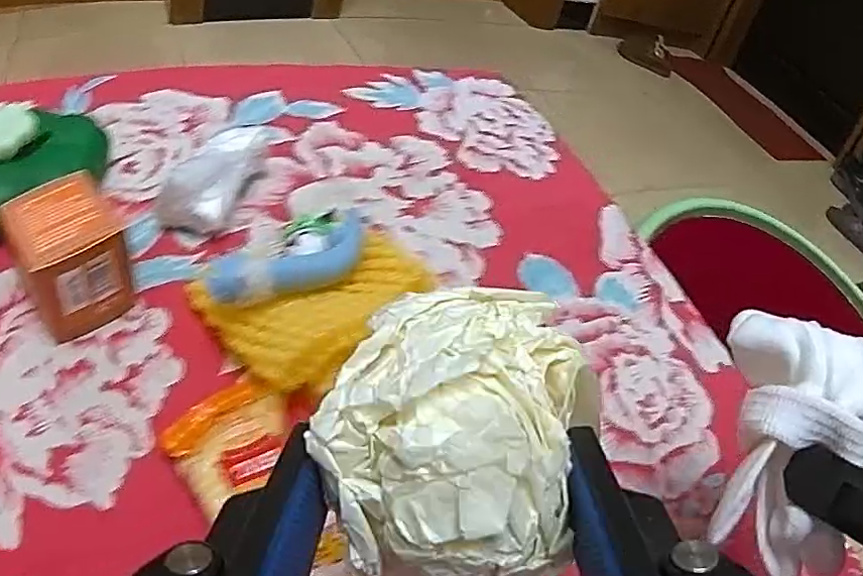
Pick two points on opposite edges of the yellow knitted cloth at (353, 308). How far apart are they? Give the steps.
Actual size ≈ 8.6 cm
Edge pixels: (224, 346), (434, 285)
Size in pixels = sqrt((434 - 224)^2 + (346 - 285)^2) = 219 px
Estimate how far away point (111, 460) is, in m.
0.20
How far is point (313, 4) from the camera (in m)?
1.79
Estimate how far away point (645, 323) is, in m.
0.33
